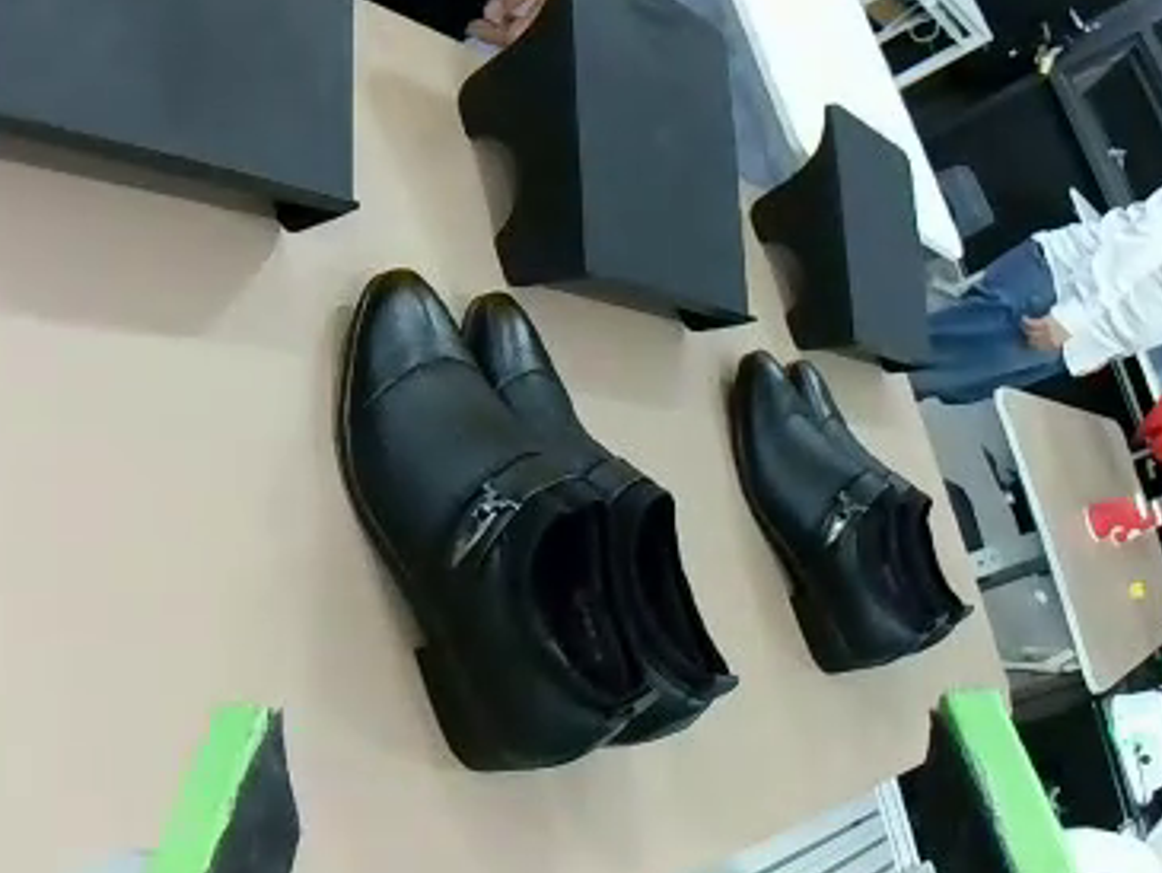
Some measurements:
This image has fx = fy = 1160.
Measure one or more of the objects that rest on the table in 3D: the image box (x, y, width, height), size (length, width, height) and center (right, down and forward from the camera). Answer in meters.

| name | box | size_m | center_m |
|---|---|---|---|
| black leather shoe | [337, 271, 309, 500] | [0.259, 0.057, 0.098] | [-0.057, 0.035, 0.563] |

